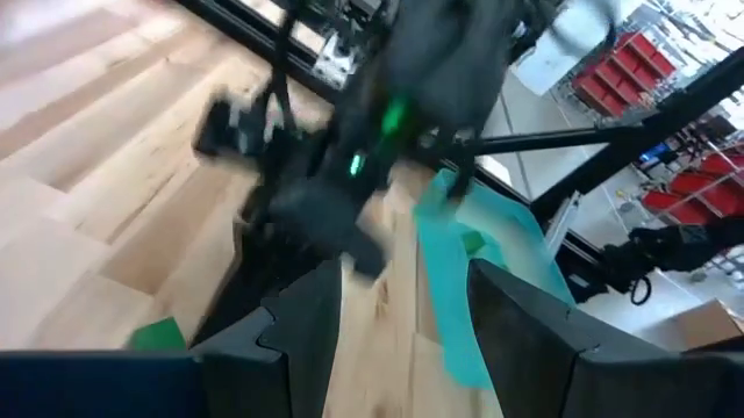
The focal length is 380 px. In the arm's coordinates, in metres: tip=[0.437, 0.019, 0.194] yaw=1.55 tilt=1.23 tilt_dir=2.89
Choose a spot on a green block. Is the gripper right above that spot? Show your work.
Green block: pixel (158, 337)
Where the gripper would land: below the picture
Offset right in the picture ≈ -0.055 m
Offset up in the picture ≈ 0.057 m
Picture right, in the arm's axes = (cos(yaw), sin(yaw)) = (cos(1.55), sin(1.55)) = (0.021, 1.000)
Picture up, in the arm's axes = (-sin(yaw), cos(yaw)) = (-1.000, 0.021)
Move = offset right × picture right + offset up × picture up = -0.055 × (0.021, 1.000) + 0.057 × (-1.000, 0.021) = (-0.058, -0.054) m
New position = tip + move = (0.437, 0.019) + (-0.058, -0.054) = (0.379, -0.035) m
Length of the move = √((-0.058)² + (-0.054)²) = 0.079 m
Lined up (within 0.02 m)? 0.079 ≥ 0.02, so no
